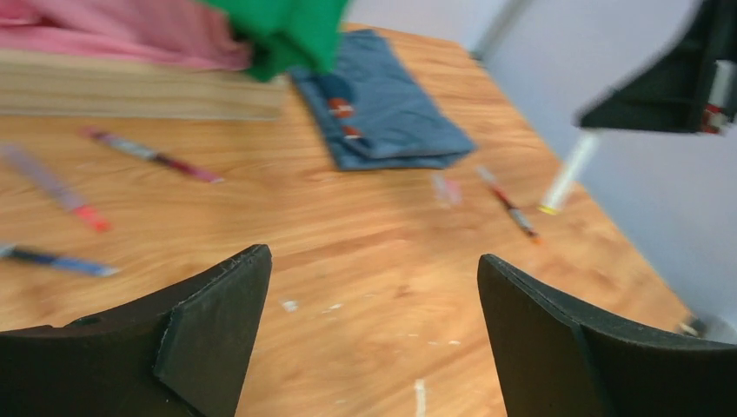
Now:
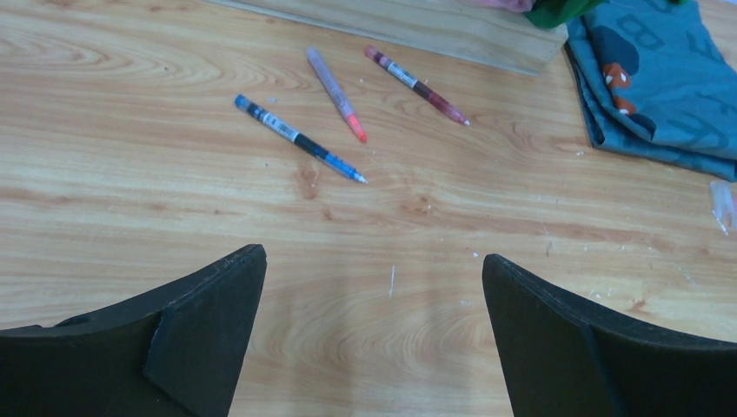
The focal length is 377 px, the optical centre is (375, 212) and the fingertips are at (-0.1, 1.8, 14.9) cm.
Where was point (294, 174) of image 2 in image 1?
[14, 295]
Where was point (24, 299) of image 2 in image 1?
out of view
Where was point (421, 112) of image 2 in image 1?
[166, 182]
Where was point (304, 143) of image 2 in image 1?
[25, 254]
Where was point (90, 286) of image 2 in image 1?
out of view
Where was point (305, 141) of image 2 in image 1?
[26, 251]
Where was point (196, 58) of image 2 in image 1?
out of view
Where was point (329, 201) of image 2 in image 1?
[76, 309]
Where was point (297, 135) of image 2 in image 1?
[13, 249]
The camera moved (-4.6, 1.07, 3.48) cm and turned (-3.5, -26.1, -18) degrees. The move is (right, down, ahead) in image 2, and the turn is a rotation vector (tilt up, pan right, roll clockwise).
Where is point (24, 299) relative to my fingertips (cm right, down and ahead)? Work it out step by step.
Same point in image 1: out of view, so can't triangulate
Estimated depth ≈ 21.0 cm
Right of the camera ≈ -19.8 cm
Down from the camera ≈ 4.9 cm
From the fingertips = (right, down, depth) − fingertips = (-19.8, 4.9, 21.0) − (-0.1, 1.8, 14.9) = (-19.7, 3.1, 6.1) cm
Between the fingers? no
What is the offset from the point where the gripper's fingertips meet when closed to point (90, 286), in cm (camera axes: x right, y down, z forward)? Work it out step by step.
Same point in image 1: out of view, so can't triangulate
Estimated depth ≈ 22.0 cm
Right of the camera ≈ -16.9 cm
Down from the camera ≈ 4.4 cm
From the fingertips = (right, down, depth) − fingertips = (-16.9, 4.4, 22.0) − (-0.1, 1.8, 14.9) = (-16.8, 2.6, 7.1) cm
Between the fingers? no
